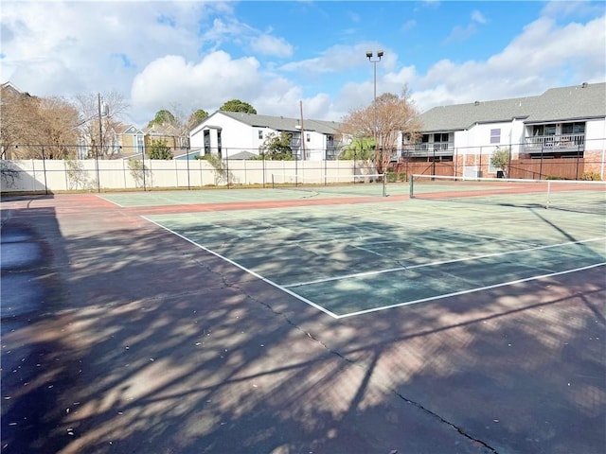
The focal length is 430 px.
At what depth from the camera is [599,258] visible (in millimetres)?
7957

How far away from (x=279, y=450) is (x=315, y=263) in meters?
5.12

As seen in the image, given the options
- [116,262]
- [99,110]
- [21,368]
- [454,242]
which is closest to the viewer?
[21,368]

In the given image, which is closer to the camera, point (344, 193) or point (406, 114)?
point (344, 193)

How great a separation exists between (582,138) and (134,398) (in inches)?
1974

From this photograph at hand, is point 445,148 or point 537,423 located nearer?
point 537,423

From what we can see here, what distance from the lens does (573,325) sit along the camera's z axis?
466cm

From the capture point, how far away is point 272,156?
49281 millimetres

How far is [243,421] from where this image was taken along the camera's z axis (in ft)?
9.65

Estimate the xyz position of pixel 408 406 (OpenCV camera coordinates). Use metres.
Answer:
(0.77, 1.30, 3.11)

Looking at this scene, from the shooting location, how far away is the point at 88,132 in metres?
50.8

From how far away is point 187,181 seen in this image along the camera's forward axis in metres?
36.2

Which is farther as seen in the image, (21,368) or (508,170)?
(508,170)

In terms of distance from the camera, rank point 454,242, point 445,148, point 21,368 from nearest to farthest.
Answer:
point 21,368
point 454,242
point 445,148

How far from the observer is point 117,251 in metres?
9.12

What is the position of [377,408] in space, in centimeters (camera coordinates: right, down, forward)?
(54, 131, 309)

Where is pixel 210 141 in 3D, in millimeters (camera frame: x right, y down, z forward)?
(-12816, -11896, 59406)

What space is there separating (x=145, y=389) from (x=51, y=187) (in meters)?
32.9

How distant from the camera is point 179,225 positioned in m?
13.1

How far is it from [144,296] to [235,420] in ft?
11.0

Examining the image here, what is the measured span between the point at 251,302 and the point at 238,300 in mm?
202

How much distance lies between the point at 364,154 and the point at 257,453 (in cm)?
4349

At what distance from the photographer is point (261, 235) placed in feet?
36.3
